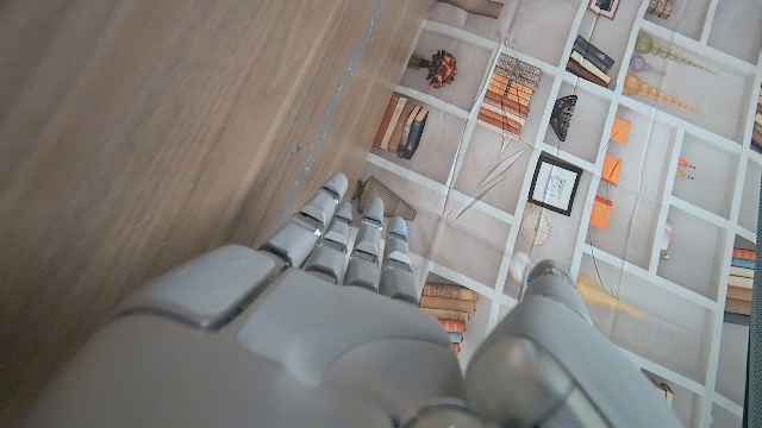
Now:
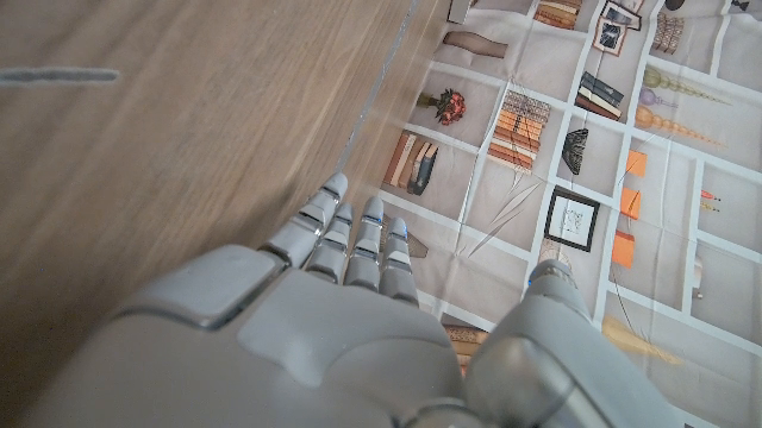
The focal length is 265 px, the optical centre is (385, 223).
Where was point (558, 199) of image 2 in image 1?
[543, 164]
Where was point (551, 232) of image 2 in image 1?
[535, 197]
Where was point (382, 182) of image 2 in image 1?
[372, 145]
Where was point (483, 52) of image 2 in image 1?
[478, 12]
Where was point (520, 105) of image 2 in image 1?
[512, 69]
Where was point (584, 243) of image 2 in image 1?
[564, 207]
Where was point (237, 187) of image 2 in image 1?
[227, 122]
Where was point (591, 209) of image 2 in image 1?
[573, 175]
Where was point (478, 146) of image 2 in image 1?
[468, 111]
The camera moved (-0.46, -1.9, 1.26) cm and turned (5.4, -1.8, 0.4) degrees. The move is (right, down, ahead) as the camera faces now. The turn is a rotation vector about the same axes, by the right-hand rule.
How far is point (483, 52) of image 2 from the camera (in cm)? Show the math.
In image 1: (478, 12)
Lens distortion: small, but non-square pixels can throw off triangulation
Estimated depth ≈ 66.6 cm
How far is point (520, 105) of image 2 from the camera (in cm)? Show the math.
In image 1: (512, 69)
Lens distortion: small, but non-square pixels can throw off triangulation
Estimated depth ≈ 62.5 cm
